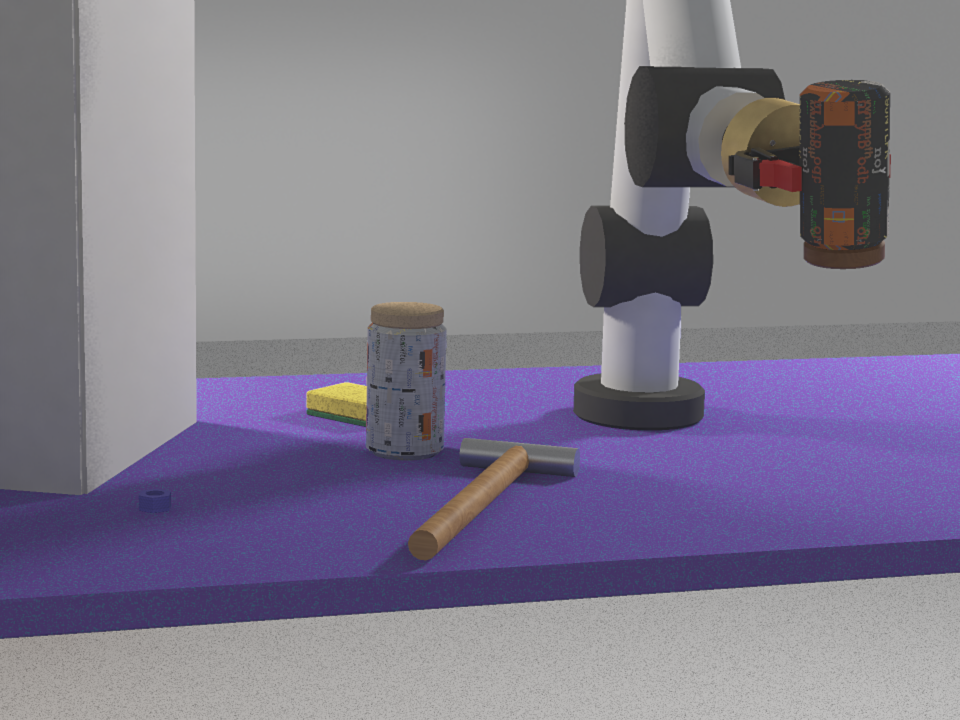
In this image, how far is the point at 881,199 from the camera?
1.378m

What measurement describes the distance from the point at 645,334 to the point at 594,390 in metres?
0.080

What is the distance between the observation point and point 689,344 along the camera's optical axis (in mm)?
6624

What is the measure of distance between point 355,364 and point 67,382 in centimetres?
453.7

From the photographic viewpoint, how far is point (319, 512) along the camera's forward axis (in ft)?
5.117

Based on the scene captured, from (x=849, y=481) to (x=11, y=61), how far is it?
84.2 centimetres

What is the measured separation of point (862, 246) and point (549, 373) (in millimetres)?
813

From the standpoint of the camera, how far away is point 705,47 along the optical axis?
1617mm

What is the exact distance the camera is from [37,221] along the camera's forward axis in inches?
61.16

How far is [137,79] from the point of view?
5.434 feet

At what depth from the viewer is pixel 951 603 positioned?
3812 mm

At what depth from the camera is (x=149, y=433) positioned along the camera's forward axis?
1.742m

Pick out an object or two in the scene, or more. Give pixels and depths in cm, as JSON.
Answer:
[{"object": "jar", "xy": [844, 173], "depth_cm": 136.3}]

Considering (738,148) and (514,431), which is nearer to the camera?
(738,148)

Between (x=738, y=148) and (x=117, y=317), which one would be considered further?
(x=117, y=317)

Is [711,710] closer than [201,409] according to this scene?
No

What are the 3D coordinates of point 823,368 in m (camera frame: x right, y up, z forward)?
(0.421, -0.010, 2.235)

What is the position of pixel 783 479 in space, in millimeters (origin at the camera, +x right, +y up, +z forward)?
(284, -112, 1707)
